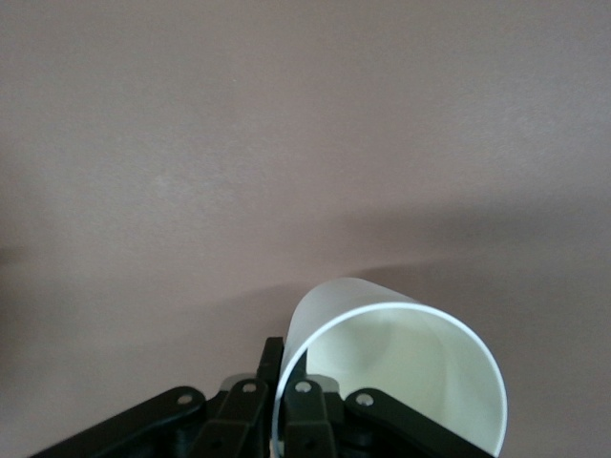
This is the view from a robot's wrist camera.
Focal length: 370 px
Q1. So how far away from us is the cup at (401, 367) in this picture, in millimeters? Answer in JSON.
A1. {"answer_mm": 191}

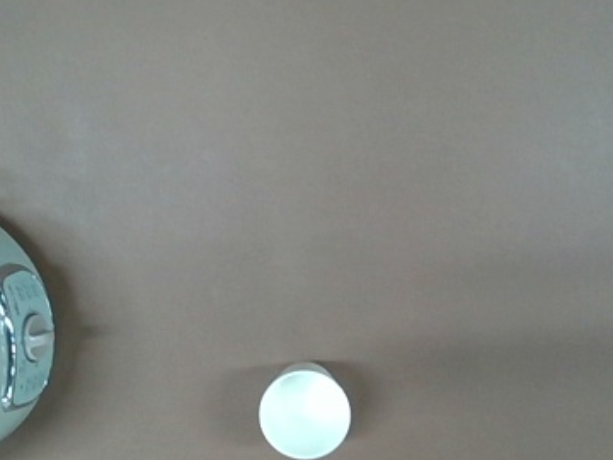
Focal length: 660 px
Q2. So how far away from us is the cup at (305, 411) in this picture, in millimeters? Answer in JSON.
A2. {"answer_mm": 536}

